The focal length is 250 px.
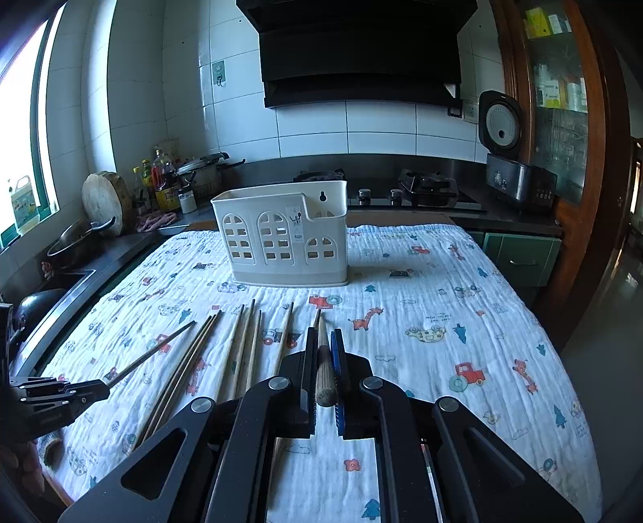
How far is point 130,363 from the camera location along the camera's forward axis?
249 millimetres

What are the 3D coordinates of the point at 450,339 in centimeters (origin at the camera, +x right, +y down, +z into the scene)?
(15.5, 7.8, 25.9)

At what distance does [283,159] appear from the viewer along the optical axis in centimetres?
110.5

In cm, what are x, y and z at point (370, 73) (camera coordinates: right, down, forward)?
(21.9, -87.3, 80.0)

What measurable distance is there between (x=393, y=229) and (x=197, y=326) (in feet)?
1.454

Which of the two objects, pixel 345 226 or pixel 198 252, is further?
pixel 198 252

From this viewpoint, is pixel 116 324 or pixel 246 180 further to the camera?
pixel 246 180

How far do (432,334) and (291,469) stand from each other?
0.213 metres

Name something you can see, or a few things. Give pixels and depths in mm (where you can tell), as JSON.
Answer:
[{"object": "rice cooker", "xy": [502, 125], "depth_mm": 733}, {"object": "white slotted utensil holder", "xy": [283, 237], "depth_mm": 339}, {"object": "pan", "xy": [76, 241]}, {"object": "stove", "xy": [426, 189], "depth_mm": 839}]

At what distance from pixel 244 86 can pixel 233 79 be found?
0.077m

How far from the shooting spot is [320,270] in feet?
1.191

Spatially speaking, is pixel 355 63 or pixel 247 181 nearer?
pixel 355 63

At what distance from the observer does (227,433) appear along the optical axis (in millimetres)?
64

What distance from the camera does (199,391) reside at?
0.225 meters

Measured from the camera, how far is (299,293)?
1.194 feet

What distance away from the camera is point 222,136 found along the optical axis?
1072mm

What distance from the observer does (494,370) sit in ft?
0.688

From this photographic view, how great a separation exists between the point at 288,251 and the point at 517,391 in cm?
34.5
